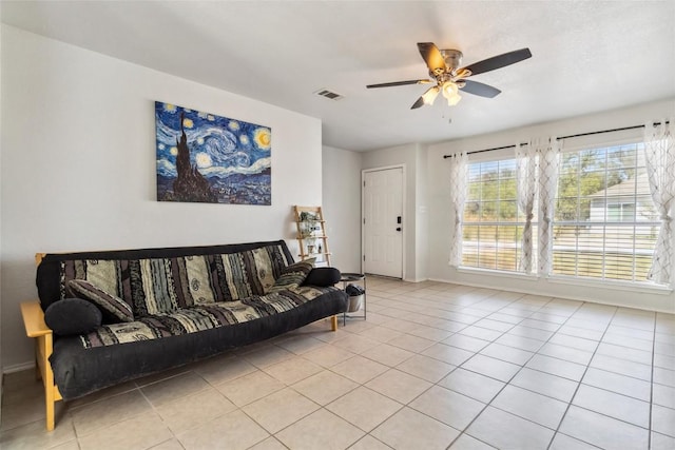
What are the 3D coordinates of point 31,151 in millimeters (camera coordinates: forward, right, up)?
(2336, -2180, 525)

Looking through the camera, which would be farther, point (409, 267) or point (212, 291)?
point (409, 267)

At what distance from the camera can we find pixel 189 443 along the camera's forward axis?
161 cm

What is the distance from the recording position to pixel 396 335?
10.0 ft

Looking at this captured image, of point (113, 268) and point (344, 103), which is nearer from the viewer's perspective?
point (113, 268)

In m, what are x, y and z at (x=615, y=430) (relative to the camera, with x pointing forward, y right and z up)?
(1.69, 1.43, -1.06)

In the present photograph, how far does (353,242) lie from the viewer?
20.8ft

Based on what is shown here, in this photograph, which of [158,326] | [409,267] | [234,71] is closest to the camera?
[158,326]

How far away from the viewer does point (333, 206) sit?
592cm

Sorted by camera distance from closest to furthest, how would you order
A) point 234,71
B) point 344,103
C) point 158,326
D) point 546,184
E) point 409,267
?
1. point 158,326
2. point 234,71
3. point 344,103
4. point 546,184
5. point 409,267

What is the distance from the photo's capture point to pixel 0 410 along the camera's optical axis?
185 centimetres

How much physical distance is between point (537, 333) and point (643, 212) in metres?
2.25

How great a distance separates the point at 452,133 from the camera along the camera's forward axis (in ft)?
16.5

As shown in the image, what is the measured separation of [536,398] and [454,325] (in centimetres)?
136

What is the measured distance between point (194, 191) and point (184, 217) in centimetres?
27

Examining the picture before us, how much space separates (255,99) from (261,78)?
0.59 m

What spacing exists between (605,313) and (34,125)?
567 centimetres

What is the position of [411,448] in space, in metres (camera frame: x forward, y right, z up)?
(1.56, 0.35, -1.06)

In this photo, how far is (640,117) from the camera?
12.7 ft

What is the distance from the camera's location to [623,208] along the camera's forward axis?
4.02m

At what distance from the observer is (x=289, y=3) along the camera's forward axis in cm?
200

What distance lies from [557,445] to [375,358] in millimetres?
1236

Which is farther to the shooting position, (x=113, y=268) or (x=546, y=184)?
(x=546, y=184)
